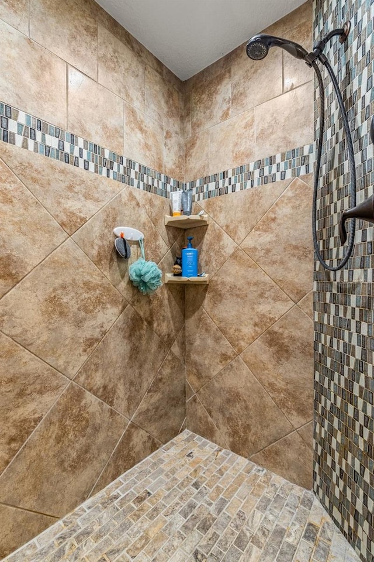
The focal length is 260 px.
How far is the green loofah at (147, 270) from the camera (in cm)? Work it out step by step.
Endpoints: (138, 241), (161, 280)
Actual size: about 23.8 cm
Apparent size = sqrt((161 - 138)^2 + (280 - 241)^2) = 45 px
Depth = focal length * actual size / apparent size = 260 * 23.8 / 45 = 137.5 cm
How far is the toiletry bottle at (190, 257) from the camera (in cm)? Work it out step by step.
Endpoints: (189, 236), (189, 278)
Actual size: about 25.7 cm
Apparent size = 278 - 236 = 42 px
Depth = focal length * actual size / apparent size = 260 * 25.7 / 42 = 159.1 cm
